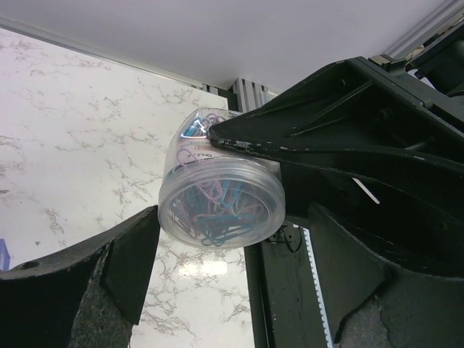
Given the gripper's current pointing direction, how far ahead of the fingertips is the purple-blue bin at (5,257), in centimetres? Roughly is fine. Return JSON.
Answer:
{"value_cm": 5}
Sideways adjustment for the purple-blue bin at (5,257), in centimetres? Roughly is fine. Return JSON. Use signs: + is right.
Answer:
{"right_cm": -25}
